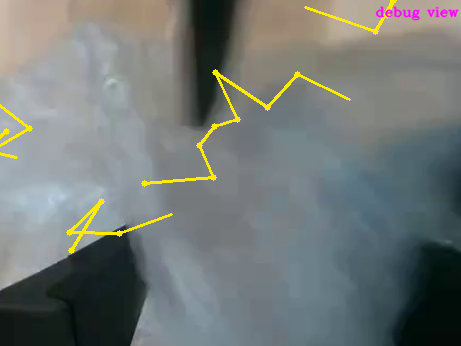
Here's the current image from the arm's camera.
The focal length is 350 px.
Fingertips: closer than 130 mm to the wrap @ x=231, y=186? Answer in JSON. {"result": true}
